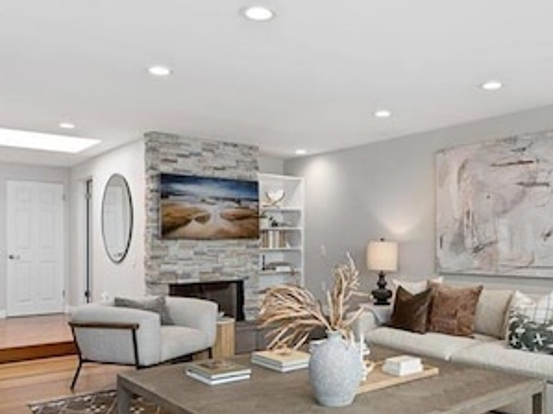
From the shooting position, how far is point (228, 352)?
5.09 metres

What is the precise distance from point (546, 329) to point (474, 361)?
543mm

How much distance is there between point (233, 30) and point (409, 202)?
3.19 metres

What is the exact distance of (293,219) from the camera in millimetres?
7274

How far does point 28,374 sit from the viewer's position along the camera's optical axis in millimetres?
4963

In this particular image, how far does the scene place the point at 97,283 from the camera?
724 centimetres

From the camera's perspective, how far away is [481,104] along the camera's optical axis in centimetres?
440

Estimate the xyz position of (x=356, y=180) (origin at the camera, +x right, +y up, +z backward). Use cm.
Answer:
(98, 31, -637)

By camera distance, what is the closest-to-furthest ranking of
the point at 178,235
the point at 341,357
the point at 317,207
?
the point at 341,357, the point at 178,235, the point at 317,207

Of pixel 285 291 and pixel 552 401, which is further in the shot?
pixel 552 401

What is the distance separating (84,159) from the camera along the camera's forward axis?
7738 millimetres

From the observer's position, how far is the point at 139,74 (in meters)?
3.93

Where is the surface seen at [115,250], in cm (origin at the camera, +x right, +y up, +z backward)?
(-191, -55, -670)

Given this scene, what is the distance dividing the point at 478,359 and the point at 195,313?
2407 millimetres

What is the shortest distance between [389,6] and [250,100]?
6.56ft

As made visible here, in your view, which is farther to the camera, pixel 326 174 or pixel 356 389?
pixel 326 174

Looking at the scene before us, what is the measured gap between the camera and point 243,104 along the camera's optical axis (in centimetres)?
466

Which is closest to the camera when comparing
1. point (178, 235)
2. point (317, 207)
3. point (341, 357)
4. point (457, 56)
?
point (341, 357)

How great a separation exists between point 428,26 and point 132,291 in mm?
4543

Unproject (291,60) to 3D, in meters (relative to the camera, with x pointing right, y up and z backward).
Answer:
(0.12, 0.93, -3.52)

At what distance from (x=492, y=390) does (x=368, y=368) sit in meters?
0.70

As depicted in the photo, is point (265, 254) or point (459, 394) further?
point (265, 254)

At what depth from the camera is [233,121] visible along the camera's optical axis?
5.27 meters
